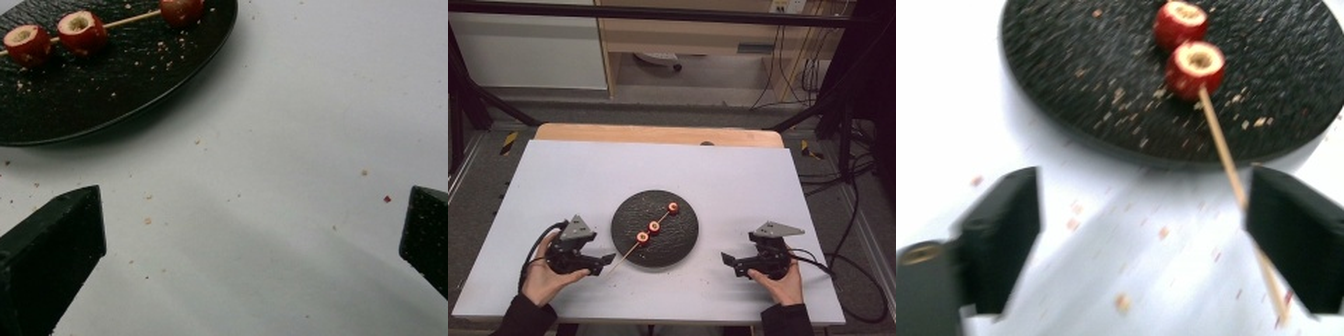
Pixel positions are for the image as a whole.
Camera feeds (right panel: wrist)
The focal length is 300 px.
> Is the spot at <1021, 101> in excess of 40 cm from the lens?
No.
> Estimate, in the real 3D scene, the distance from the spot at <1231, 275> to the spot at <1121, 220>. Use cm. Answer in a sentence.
The segment joining the spot at <1231, 275> and the spot at <1121, 220> has a length of 5.5 cm.
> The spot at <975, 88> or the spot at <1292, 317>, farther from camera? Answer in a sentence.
In terms of distance to the camera, between the spot at <975, 88> and the spot at <1292, 317> the larger belongs to the spot at <975, 88>.
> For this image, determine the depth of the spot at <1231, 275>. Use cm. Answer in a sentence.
In camera coordinates, the spot at <1231, 275> has a depth of 13.9 cm.
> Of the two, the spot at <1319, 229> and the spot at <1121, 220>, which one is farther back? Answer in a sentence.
Comparing the spot at <1121, 220> and the spot at <1319, 229>, the more distant object is the spot at <1121, 220>.
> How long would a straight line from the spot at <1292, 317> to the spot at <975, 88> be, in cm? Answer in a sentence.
A straight line from the spot at <1292, 317> to the spot at <975, 88> would be 20.2 cm long.
